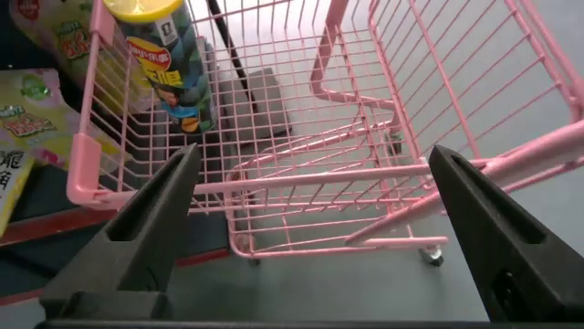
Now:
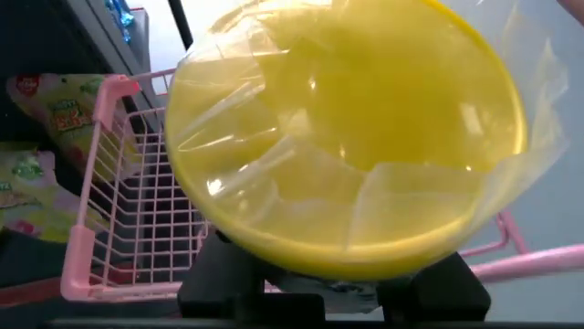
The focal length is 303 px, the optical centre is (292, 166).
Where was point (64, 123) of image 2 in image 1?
[72, 50]
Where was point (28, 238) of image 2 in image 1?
[58, 172]
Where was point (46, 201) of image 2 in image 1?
[60, 125]
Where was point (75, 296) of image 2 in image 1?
[80, 199]
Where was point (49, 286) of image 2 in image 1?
[81, 214]
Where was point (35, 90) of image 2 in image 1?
[36, 12]
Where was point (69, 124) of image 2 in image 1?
[77, 51]
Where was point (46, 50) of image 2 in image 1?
out of view
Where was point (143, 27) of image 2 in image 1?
out of view
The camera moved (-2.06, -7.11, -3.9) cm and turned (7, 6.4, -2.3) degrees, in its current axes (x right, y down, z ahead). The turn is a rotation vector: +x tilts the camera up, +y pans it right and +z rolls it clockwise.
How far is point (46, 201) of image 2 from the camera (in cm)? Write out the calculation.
Match in image 1: (60, 125)
Lens distortion: small
Corrected for the turn = (60, 125) rotated by (-7, -6.4, 2.3) degrees = (6, 149)
Shift in y = 149 - 201 = -52 px
Pixels from centre = 149 - 166 = -17 px
Depth = (focal length · move down - pixels from centre · move ahead) / shift = (303 · (-7.11) - (-17) · (-3.9)) / (-52) = (-2154.33 - 66.3) / (-52) = -2220.63 / (-52) = 42.7 cm
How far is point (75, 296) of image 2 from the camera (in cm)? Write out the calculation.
Match in image 1: (80, 199)
Lens distortion: small
Corrected for the turn = (80, 199) rotated by (-7, -6.4, 2.3) degrees = (18, 232)
Shift in y = 232 - 296 = -64 px
Pixels from centre = 232 - 166 = 66 px
Depth = (focal length · move down - pixels from centre · move ahead) / shift = (303 · (-7.11) - 66 · (-3.9)) / (-64) = (-2154.33 - (-257.4)) / (-64) = -1896.93 / (-64) = 29.6 cm
